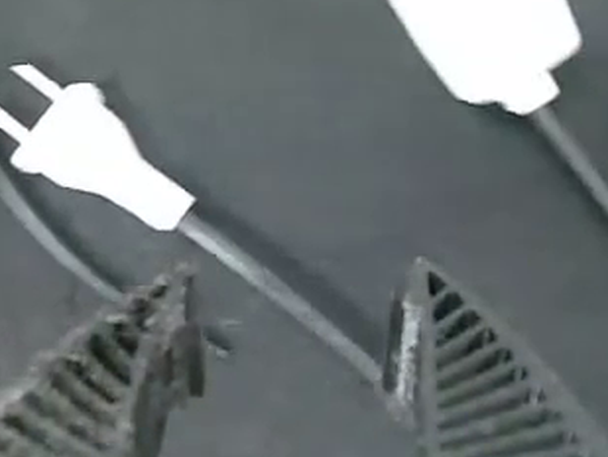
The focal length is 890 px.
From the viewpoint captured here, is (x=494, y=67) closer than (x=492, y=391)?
No

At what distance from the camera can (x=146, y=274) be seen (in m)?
0.220

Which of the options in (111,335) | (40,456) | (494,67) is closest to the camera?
(40,456)

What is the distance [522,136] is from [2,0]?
13.4 centimetres

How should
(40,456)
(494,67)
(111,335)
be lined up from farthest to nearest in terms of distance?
(494,67) → (111,335) → (40,456)

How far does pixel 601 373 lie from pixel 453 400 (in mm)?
139

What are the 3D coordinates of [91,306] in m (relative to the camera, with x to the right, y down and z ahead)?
(-0.052, 0.019, 0.219)

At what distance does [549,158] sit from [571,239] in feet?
0.069

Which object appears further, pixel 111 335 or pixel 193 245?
pixel 193 245

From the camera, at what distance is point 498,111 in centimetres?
22.6

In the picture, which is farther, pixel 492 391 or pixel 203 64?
pixel 203 64

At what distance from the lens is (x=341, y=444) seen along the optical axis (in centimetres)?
22.5

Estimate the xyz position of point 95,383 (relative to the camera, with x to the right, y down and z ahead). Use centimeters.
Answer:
(-2.5, 1.8, 10.7)

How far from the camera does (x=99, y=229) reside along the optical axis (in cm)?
21.9

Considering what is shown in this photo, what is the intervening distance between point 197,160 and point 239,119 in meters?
0.015

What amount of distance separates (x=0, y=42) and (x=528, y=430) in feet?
0.549

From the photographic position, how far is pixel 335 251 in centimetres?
22.4

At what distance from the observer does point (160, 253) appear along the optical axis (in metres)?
0.220

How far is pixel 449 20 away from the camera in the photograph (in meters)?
0.213

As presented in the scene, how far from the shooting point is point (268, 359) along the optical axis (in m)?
0.223

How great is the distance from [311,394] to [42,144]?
90 millimetres

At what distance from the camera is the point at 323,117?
0.731 ft

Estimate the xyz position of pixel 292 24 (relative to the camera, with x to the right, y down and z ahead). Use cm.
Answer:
(-0.3, -5.1, 22.2)
